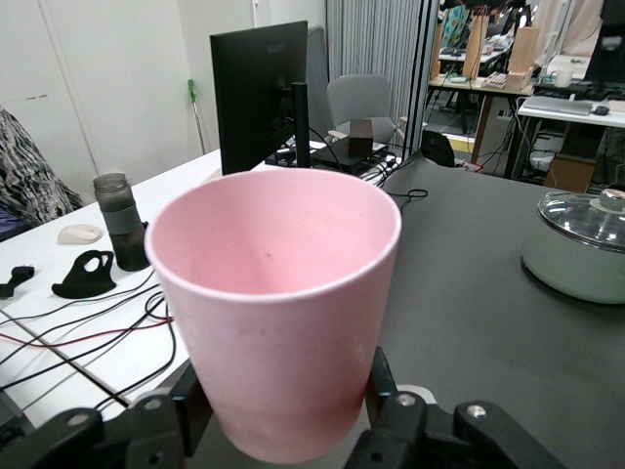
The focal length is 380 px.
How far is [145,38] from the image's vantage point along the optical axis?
2.220 metres

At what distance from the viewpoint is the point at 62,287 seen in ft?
2.602

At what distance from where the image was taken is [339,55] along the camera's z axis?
2468mm

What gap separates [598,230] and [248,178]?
0.803 metres

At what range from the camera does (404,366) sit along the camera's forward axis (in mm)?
626

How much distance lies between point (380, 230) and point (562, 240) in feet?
2.469

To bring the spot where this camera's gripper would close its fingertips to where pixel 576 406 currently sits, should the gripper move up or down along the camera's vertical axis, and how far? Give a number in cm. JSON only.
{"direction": "down", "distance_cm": 18.9}

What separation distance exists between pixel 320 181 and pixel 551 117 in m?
2.361

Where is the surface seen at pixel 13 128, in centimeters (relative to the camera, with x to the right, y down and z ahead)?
(-102.0, -37.2, 126.7)

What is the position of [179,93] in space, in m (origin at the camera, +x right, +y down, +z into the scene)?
(-0.910, -0.970, 2.512)

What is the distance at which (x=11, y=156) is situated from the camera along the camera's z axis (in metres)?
1.232

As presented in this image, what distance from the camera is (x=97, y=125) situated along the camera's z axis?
6.897 feet

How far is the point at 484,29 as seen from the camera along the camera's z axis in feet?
8.231

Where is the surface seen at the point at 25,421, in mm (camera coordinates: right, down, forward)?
(-402, 254, 522)

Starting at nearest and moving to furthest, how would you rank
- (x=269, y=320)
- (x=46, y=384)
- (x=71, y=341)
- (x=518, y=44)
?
(x=269, y=320) < (x=46, y=384) < (x=71, y=341) < (x=518, y=44)

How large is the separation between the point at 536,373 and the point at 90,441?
2.238 feet

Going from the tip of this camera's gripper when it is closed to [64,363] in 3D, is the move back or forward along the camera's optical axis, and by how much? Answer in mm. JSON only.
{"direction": "forward", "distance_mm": 477}

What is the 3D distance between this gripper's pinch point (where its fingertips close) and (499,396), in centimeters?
53.9

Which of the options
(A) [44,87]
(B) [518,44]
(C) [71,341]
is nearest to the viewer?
(C) [71,341]

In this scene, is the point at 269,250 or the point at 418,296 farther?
the point at 418,296

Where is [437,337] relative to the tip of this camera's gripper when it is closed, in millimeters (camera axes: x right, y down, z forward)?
(231, 116, 515)

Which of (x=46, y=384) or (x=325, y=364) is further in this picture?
(x=46, y=384)

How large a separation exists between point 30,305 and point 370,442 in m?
0.902

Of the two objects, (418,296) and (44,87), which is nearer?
(418,296)

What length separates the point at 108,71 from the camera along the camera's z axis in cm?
208.6

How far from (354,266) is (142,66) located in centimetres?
257.0

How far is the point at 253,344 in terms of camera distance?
0.282 ft
